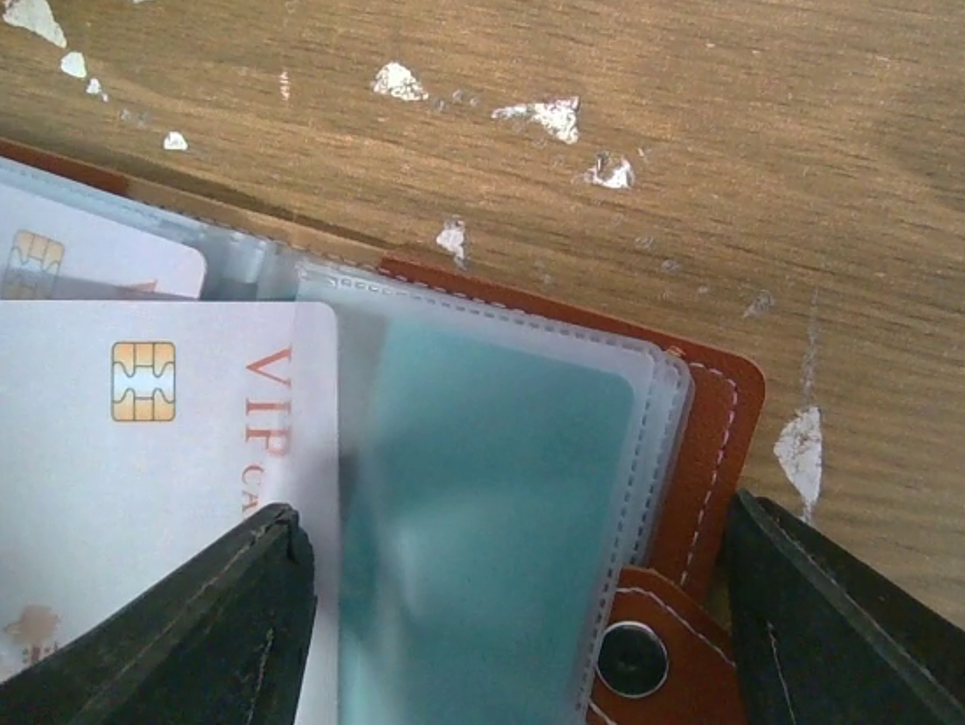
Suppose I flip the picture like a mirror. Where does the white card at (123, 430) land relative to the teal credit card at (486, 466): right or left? right
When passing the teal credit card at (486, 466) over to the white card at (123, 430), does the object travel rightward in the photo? no
